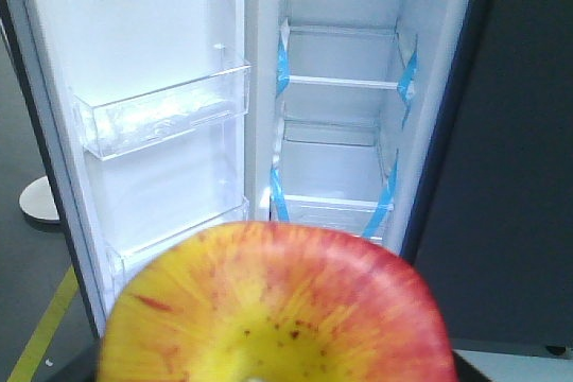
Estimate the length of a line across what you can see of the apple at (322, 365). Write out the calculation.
True size ~ 6.1 cm
Edge pixels: (99, 365), (453, 365)
Size in the image = 453 - 99 = 354 px
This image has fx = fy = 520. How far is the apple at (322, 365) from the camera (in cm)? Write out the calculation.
Distance = focal length * true size / size in the image = 520 * 6.1 / 354 = 9.0 cm
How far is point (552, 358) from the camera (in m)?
1.385
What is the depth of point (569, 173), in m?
1.030
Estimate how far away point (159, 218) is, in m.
0.992
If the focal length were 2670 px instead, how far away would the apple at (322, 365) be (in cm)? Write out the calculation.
Distance = focal length * true size / size in the image = 2670 * 6.1 / 354 = 46.0 cm
